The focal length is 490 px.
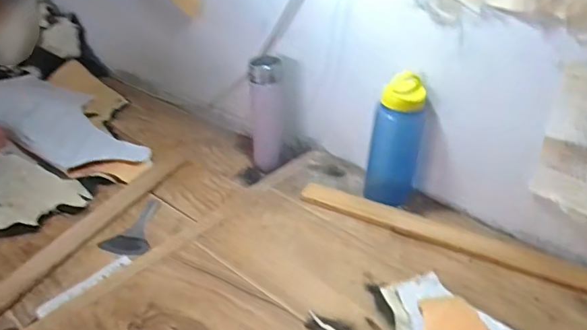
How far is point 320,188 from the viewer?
882 mm

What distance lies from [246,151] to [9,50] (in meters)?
1.042

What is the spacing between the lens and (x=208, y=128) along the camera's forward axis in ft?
3.806

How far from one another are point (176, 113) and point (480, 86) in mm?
775

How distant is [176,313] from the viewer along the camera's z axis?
2.108 ft

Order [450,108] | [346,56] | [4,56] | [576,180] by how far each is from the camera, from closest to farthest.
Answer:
[576,180]
[450,108]
[346,56]
[4,56]

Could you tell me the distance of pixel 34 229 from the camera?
85.1 cm

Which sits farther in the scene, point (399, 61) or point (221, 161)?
point (221, 161)

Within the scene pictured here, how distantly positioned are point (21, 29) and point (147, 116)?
0.728m

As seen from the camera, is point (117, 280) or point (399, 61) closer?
point (117, 280)

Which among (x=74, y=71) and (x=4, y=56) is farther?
(x=4, y=56)

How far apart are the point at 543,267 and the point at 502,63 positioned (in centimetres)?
30.8

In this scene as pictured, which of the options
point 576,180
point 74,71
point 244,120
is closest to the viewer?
point 576,180

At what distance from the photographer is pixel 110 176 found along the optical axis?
3.182 ft

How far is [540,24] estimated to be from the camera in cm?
62.9

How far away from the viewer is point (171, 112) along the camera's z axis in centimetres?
125.3

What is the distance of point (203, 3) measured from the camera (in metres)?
1.149

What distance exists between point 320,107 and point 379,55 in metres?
0.162

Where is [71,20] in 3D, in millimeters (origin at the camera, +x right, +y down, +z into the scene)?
(-662, -431, 1452)

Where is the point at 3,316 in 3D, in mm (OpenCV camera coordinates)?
(-418, 218, 681)

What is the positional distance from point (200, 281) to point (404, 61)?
0.462 metres

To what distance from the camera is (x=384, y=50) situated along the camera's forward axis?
2.625 ft

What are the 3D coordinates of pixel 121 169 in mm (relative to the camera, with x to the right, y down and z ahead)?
(-353, 9, 990)
